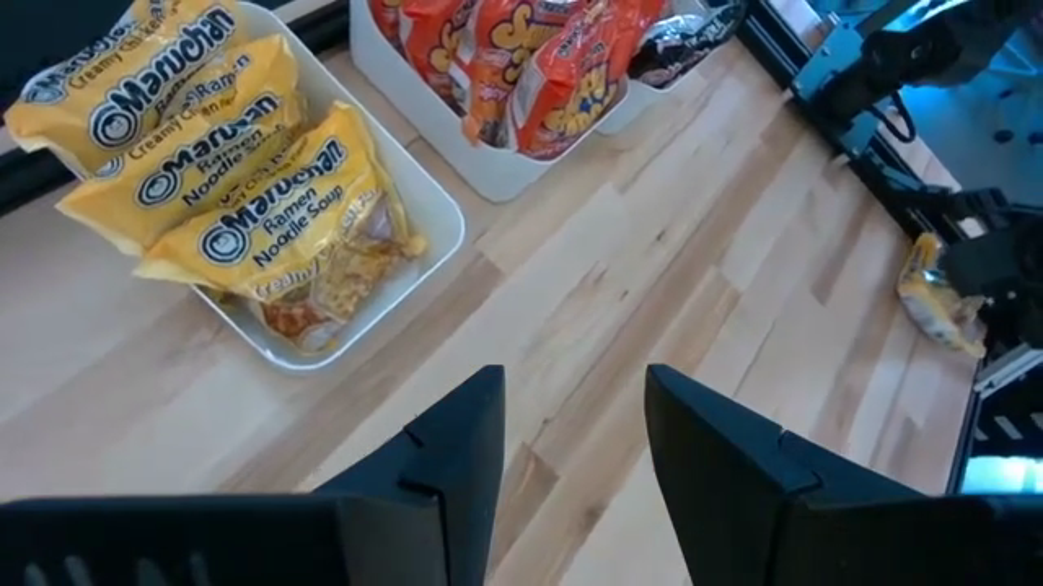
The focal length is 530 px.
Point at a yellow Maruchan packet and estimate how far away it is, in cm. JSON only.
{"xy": [299, 249], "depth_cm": 29.3}
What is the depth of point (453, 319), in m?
0.390
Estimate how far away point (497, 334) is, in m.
0.401
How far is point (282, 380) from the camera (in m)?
0.331
